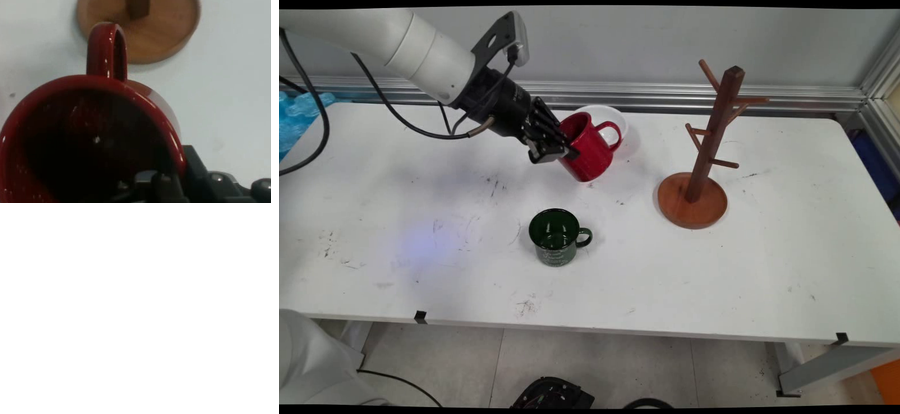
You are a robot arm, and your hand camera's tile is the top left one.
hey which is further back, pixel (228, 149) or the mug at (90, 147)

Pixel (228, 149) sits farther back.

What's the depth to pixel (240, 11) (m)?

I'd say 0.490 m.

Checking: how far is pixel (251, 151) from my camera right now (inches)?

It's 16.1 in away.

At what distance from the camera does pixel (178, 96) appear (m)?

Roughly 0.436 m from the viewpoint.

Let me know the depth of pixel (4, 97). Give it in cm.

Depth: 43.4 cm.

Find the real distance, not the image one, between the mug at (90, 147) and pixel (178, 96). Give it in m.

approx 0.217 m

